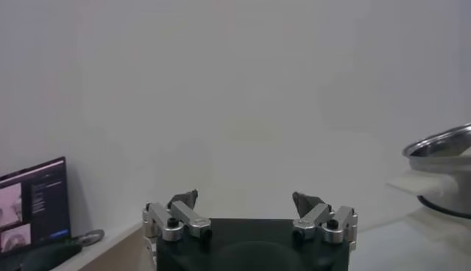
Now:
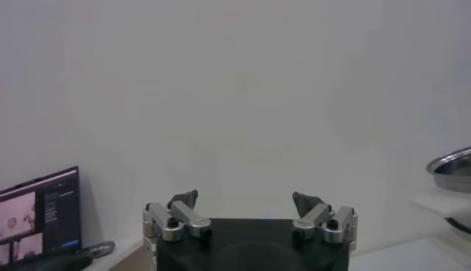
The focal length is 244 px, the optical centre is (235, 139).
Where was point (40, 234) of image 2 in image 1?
[28, 225]
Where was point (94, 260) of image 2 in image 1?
[83, 248]
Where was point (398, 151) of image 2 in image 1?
[381, 137]
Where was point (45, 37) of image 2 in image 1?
[25, 23]
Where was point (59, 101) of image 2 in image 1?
[42, 90]
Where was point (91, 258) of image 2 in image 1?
[81, 247]
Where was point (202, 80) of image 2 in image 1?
[190, 68]
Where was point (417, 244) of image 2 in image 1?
[396, 226]
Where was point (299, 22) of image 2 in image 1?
[286, 10]
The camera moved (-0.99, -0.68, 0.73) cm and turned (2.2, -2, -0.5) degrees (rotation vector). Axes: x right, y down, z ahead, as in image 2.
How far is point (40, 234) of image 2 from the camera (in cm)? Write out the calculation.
Match in image 1: (28, 225)
Lens distortion: small
With the camera's turn undone = (28, 225) rotated by (-2.2, 2, 0.5) degrees = (39, 231)
Shift in y = 231 - 234 = -3 px, too small to triangulate
Depth by eye ~ 76.4 cm
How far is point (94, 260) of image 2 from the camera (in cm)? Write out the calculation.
Match in image 1: (83, 248)
Lens distortion: small
With the camera's turn undone = (83, 248) rotated by (-2.2, 2, 0.5) degrees = (91, 256)
Shift in y = 256 - 260 = -4 px, too small to triangulate
Depth by eye ~ 56.0 cm
